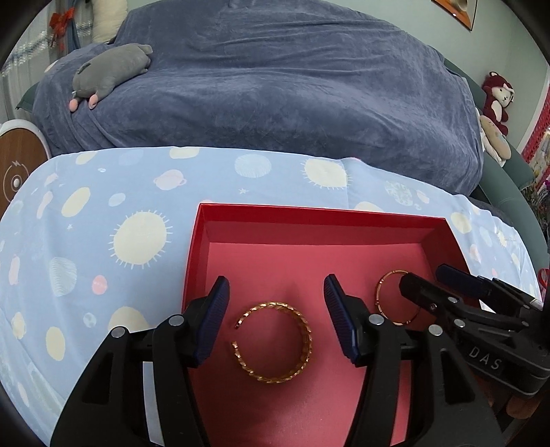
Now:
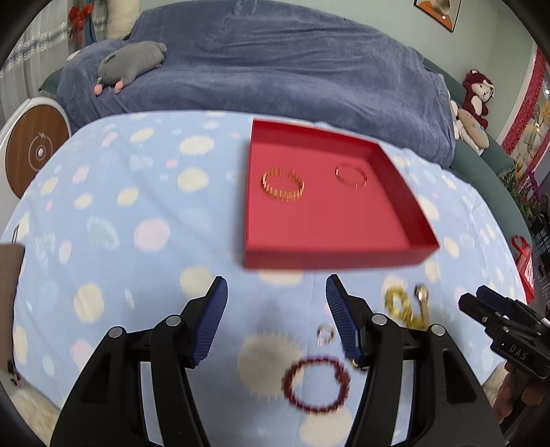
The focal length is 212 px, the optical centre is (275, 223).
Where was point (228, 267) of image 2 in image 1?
out of view
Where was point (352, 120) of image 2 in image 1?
[378, 135]
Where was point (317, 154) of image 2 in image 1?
[357, 245]
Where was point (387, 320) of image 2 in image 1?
on the gripper
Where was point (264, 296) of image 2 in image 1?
out of view
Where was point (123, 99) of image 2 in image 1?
[98, 116]
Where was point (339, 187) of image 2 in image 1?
hidden
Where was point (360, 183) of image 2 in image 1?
hidden
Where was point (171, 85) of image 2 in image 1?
[150, 96]
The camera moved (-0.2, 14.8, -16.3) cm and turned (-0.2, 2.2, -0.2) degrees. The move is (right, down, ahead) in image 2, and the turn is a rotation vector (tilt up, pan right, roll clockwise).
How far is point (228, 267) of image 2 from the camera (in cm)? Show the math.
In image 1: out of view, so can't triangulate
Estimated depth: about 20.9 cm
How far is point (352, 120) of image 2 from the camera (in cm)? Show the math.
In image 1: (378, 135)
Lens distortion: too large to triangulate
Estimated depth: about 82.0 cm
